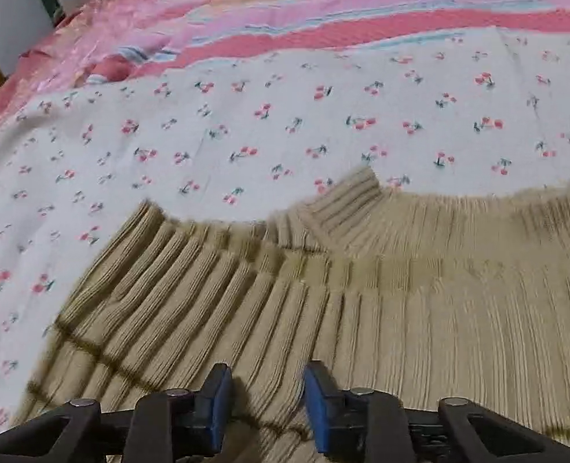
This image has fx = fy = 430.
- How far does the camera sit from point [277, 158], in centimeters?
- About 25.9 centimeters
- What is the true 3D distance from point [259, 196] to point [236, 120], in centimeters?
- About 8.6 centimeters
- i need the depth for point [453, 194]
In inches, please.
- About 8.1 inches
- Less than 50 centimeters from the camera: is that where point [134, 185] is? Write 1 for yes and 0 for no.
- 1
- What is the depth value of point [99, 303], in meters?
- About 0.163 meters
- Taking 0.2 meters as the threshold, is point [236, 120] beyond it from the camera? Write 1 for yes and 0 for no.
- 1
